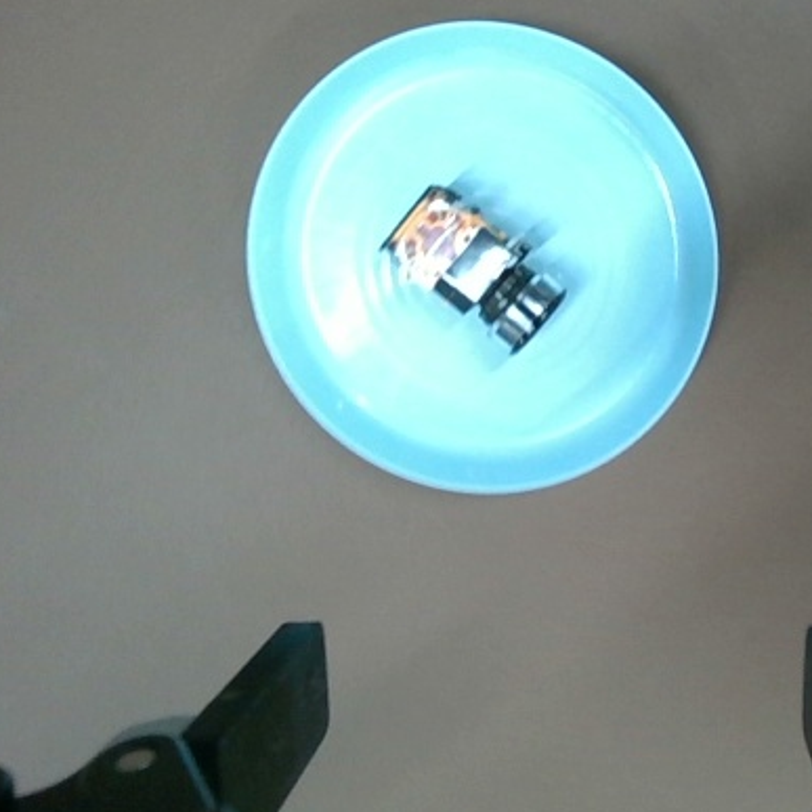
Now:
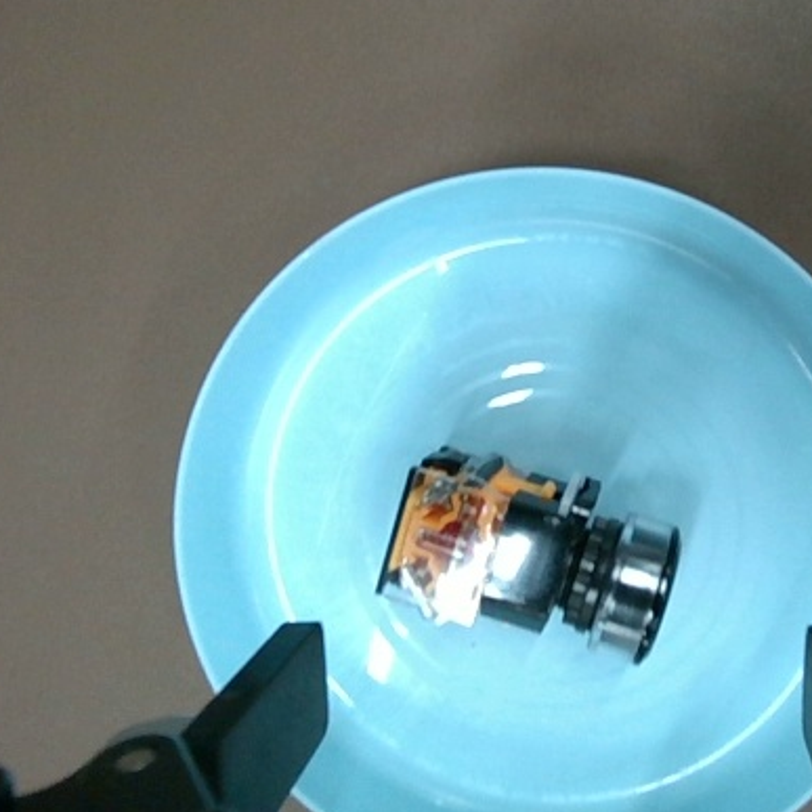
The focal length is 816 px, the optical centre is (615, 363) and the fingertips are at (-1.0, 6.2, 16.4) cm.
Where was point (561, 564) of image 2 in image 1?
[494, 278]
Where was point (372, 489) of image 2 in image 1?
[392, 193]
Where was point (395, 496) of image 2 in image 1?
[412, 198]
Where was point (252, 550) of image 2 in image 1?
[302, 200]
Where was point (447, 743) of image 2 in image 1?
[373, 369]
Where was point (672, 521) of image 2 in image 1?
[565, 285]
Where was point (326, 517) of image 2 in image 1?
[356, 197]
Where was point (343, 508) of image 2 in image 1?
[370, 196]
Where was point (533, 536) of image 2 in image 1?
[488, 253]
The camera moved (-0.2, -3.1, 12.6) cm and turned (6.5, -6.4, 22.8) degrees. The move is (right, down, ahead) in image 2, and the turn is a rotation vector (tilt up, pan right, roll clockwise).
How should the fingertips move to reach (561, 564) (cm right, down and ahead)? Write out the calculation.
Match in image 1: (494, 278)
Lens distortion: small
Without the rotation = (494, 278) rotated by (-6.5, 6.4, -22.8) degrees = (579, 404)
Parallax in y = 404 - 564 = -160 px
Pixels from centre = 404 - 363 = 41 px
Depth = (focal length · move down - pixels from centre · move ahead) / parallax = (816 · (-3.1) - 41 · 12.6) / (-160) = (-2529.6 - 516.6) / (-160) = -3046.2 / (-160) = 19.0 cm
Right of the camera = (x - centre x) · depth / focal length = (561 - 615) · 19.0 / 816 = -1.3 cm
Down from the camera = (y - centre y) · depth / focal length = (564 - 363) · 19.0 / 816 = 4.7 cm
From the fingertips = (right, down, depth) - fingertips = (-1.3, 4.7, 19.0) - (-1.0, 6.2, 16.4) = (-0.3, -1.5, 2.6) cm
Between the fingers? no
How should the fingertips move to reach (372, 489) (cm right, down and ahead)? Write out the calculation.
Match in image 1: (392, 193)
Lens distortion: small
Without the rotation = (392, 193) rotated by (-6.5, 6.4, -22.8) degrees = (459, 367)
Parallax in y = 367 - 489 = -122 px
Pixels from centre = 367 - 363 = 4 px
Depth = (focal length · move down - pixels from centre · move ahead) / parallax = (816 · (-3.1) - 4 · 12.6) / (-122) = (-2529.6 - 50.4) / (-122) = -2580 / (-122) = 21.1 cm
Right of the camera = (x - centre x) · depth / focal length = (372 - 615) · 21.1 / 816 = -6.3 cm
Down from the camera = (y - centre y) · depth / focal length = (489 - 363) · 21.1 / 816 = 3.3 cm
From the fingertips = (right, down, depth) - fingertips = (-6.3, 3.3, 21.1) - (-1.0, 6.2, 16.4) = (-5.3, -2.9, 4.7) cm
Between the fingers? no
